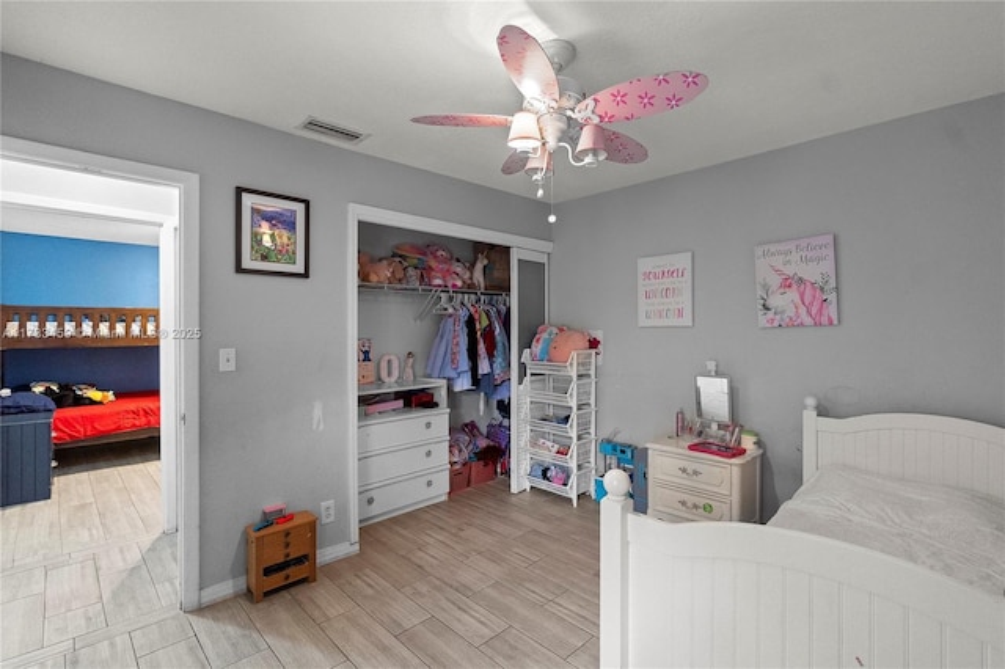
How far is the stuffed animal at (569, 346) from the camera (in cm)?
372.7
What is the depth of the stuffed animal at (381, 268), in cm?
357.6
